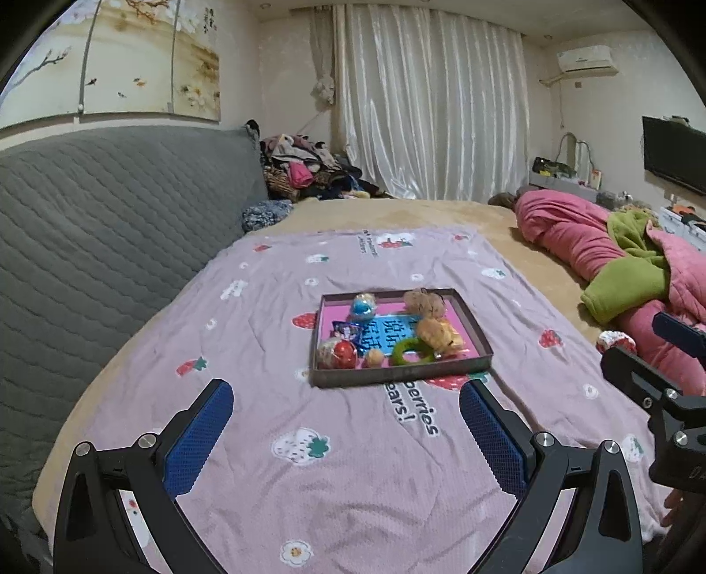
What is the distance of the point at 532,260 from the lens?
2.619 feet

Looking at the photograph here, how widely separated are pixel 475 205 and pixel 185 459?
183.7 cm

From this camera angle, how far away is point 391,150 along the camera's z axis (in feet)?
7.593

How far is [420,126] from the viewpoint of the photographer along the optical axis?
2.205 meters

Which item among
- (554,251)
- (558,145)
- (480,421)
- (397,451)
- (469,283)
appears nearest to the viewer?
(480,421)

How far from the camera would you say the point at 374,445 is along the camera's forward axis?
319mm

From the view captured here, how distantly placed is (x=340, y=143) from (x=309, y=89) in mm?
705

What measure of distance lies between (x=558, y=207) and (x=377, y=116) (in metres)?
2.074

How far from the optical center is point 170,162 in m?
0.730

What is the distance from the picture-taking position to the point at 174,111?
2.944 feet

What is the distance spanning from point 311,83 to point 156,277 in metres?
2.585

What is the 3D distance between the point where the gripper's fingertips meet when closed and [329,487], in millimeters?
227

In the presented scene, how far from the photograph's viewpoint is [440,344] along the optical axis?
424 millimetres

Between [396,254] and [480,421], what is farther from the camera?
[396,254]

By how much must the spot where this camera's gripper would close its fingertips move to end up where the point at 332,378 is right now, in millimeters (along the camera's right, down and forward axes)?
(-25, 85, 288)

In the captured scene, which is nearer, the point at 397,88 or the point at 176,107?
the point at 176,107

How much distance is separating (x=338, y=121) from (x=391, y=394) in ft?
8.896

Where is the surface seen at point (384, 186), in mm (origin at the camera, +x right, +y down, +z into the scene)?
(345, -1099, 2416)

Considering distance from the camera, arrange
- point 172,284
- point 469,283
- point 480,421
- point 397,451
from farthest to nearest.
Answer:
1. point 172,284
2. point 469,283
3. point 397,451
4. point 480,421

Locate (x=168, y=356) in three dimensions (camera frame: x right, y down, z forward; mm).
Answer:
(-359, 106, 451)

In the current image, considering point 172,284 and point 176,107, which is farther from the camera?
point 176,107

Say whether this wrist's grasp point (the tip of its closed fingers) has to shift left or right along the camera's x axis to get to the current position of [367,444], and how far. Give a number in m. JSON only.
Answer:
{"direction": "right", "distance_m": 0.024}

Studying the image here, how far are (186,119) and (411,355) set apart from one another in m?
1.576

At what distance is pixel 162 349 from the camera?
46.4 cm

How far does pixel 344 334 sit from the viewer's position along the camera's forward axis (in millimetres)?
491

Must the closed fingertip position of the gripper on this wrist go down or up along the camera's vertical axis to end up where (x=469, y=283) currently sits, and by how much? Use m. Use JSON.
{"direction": "up", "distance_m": 0.084}

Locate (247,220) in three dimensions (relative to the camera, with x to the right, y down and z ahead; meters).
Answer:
(-0.511, -0.413, 1.273)
